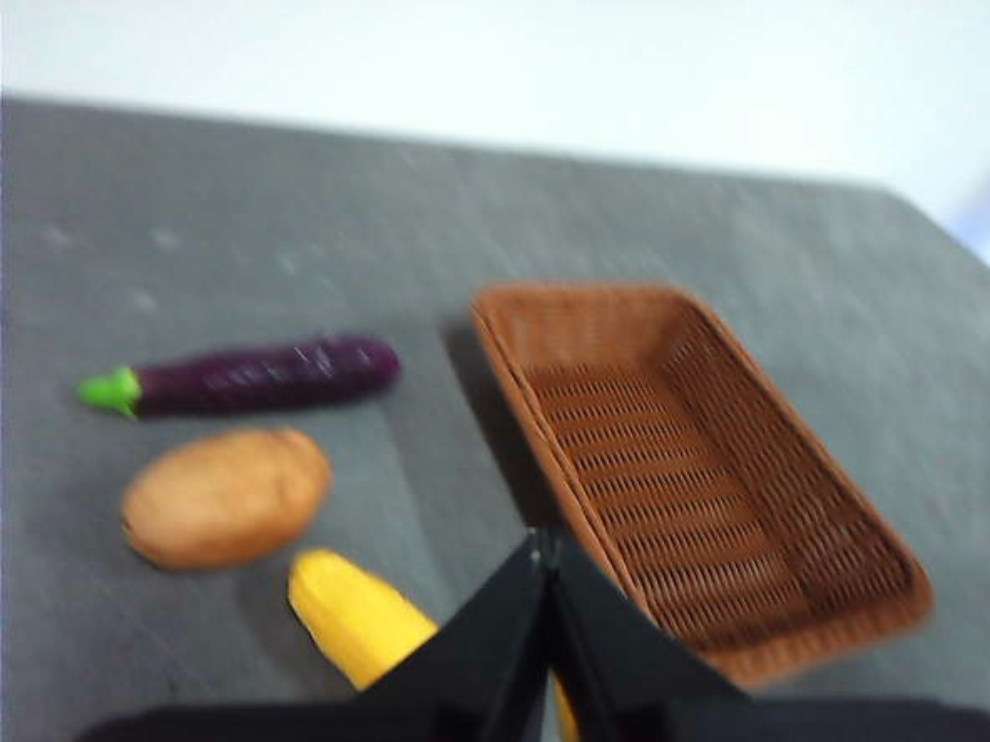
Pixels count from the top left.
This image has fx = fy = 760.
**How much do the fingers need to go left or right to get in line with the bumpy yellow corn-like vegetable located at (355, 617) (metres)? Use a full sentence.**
The lateral move that lines the hand up with the bumpy yellow corn-like vegetable located at (355, 617) is 0.085 m to the left.

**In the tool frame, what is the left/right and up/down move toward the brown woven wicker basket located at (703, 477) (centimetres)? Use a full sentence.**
In gripper coordinates, pointing the fingers straight at the brown woven wicker basket located at (703, 477) calls for a shift of 10.7 cm to the right and 16.0 cm down.

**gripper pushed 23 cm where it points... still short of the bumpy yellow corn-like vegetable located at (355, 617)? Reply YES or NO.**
NO

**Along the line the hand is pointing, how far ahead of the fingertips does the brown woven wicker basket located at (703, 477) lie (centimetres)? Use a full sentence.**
The gripper's remaining advance to be level with the brown woven wicker basket located at (703, 477) is 35.9 cm.

